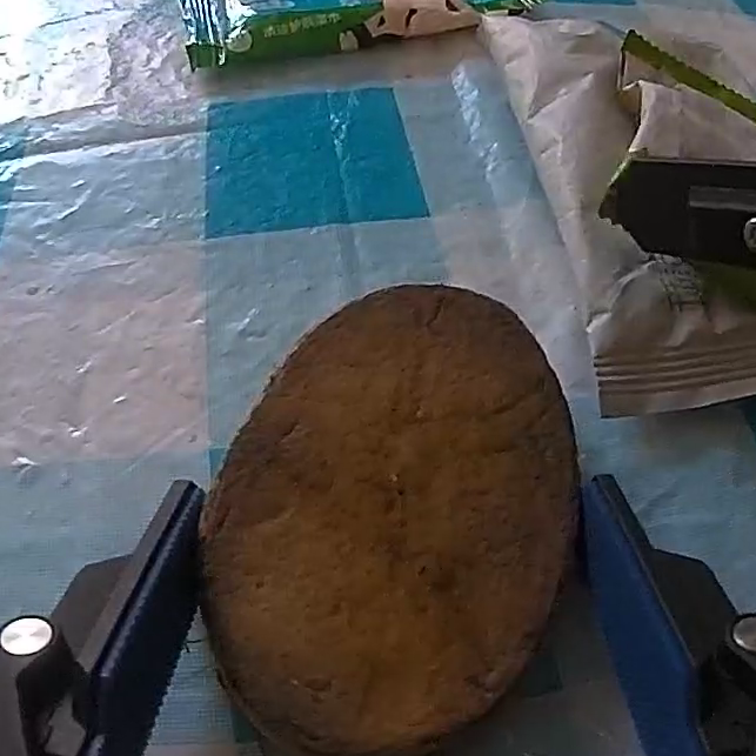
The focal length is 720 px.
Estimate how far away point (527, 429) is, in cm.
12.3
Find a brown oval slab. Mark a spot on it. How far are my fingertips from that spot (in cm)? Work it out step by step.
Where the fingertips would meet: at (393, 498), depth ≈ 13.1 cm
Brown oval slab: at (394, 543), depth ≈ 10.9 cm
Ahead = object depth - fingertip depth = 10.9 - 13.1 = -2.2 cm
Right of the fingertips ≈ 0.0 cm
Down from the fingertips ≈ 0.2 cm
Total distance = √(ahead² + right² + down²) = √((-2.2)² + 0.0² + 0.2²) = 2.2 cm
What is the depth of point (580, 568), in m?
0.121
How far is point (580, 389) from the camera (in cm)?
14.7
